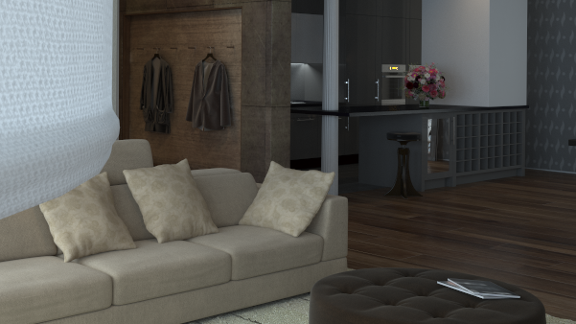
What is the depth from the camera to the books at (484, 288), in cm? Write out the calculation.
Opposite edges: (439, 284), (518, 295)
Real span across the line of sight ≈ 37.5 cm
Span in the image = √((518 - 439)² + (295 - 284)²) = 80 px
Focal length ≈ 850 px
Depth = focal length × real span / span in the image = 850 × 37.5 / 80 = 398.4 cm
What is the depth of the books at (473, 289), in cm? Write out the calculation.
Opposite edges: (437, 283), (519, 295)
Real span across the line of sight ≈ 38.3 cm
Span in the image = √((519 - 437)² + (295 - 283)²) = 83 px
Depth = focal length × real span / span in the image = 850 × 38.3 / 83 = 392.2 cm
